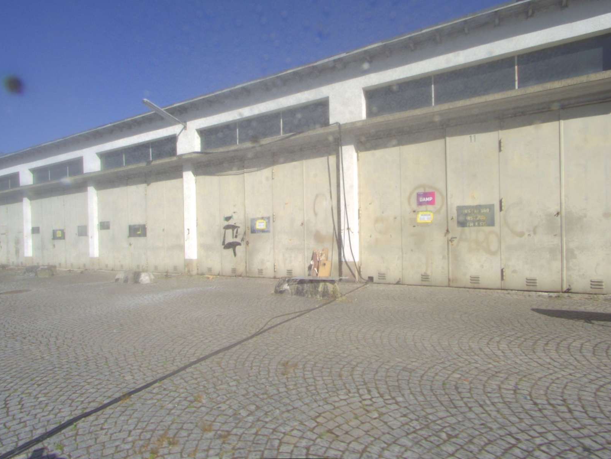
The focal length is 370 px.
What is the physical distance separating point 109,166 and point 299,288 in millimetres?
12473

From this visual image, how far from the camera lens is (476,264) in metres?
8.36

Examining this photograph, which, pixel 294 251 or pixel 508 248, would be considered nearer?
pixel 508 248

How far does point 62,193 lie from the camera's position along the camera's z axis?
17.5 m

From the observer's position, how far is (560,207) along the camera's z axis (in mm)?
7590

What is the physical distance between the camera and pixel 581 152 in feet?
24.3

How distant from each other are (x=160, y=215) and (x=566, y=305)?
40.7ft

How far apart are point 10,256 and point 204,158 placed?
15580mm

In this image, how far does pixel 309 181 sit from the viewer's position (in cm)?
1054

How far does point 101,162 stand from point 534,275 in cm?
1607

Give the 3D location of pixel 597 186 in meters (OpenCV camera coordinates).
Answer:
(5.58, -0.79, 7.30)

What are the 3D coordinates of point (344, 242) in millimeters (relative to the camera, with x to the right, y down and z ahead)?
(1013, 336, 9847)

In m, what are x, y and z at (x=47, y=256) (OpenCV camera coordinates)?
(-12.75, 1.27, 18.24)

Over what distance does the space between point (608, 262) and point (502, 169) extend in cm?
256

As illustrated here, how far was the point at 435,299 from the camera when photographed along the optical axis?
7.32 m

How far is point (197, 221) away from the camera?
12864 mm

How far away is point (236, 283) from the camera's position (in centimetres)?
1030

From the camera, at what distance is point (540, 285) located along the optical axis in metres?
7.74

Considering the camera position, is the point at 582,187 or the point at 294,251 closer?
the point at 582,187

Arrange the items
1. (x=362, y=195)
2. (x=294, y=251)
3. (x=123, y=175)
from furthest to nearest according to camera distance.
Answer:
(x=123, y=175) > (x=294, y=251) > (x=362, y=195)

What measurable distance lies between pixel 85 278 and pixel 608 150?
1460 centimetres

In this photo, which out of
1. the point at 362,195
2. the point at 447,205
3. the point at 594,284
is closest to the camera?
the point at 594,284

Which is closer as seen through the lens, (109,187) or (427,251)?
(427,251)
